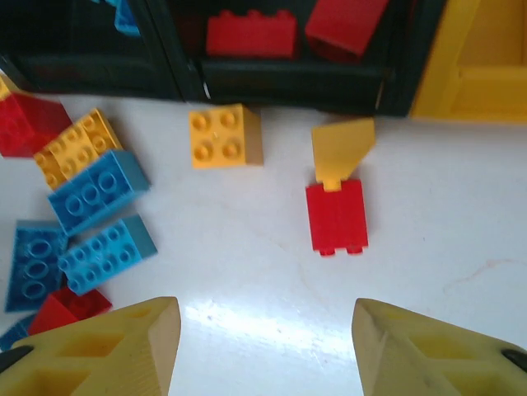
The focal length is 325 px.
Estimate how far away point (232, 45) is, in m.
0.172
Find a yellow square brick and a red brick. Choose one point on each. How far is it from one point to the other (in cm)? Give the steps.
Yellow square brick: pixel (224, 136), depth: about 17.3 cm
Red brick: pixel (336, 216), depth: about 18.5 cm
Difference in the image plane: about 7.7 cm
Depth difference = 18.5 - 17.3 = 1.2 cm
Total distance = sqrt(difference in the image plane^2 + depth difference^2) = sqrt(7.7^2 + 1.2^2) = 7.8 cm
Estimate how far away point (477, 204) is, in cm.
18.1
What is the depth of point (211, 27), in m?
0.174
